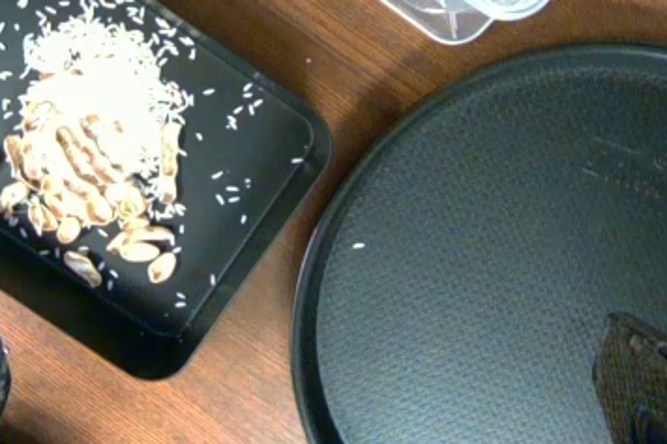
**Question:** How far does the camera sit from the round tray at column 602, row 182? Round it. Answer in a sentence.
**Answer:** By my estimate, the round tray is 38 centimetres from the camera.

**Question:** Which way, and how far, should the hand shift sideways to be centered on the round tray? Round it. Answer in a sentence.
**Answer:** Compared with the fingertips, the round tray sits off to the side by 18 centimetres to the right.

